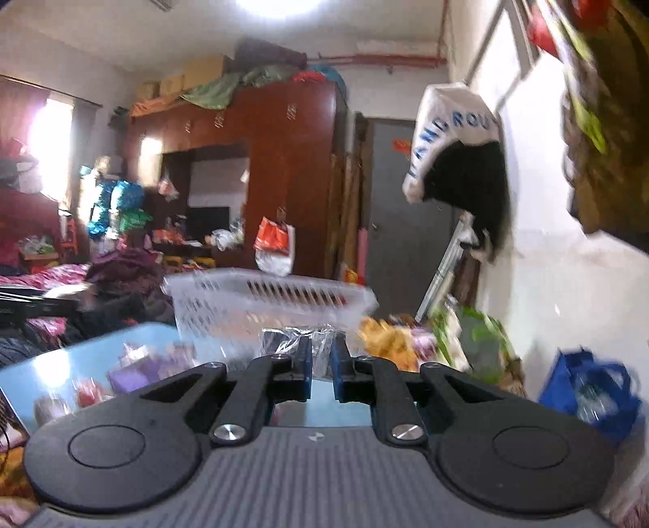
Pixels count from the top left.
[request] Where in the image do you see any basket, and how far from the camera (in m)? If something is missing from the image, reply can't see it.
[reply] (260,302), 0.3 metres
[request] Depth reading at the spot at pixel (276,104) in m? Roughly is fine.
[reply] 2.5
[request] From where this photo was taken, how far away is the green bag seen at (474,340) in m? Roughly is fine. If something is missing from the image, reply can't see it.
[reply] 0.7
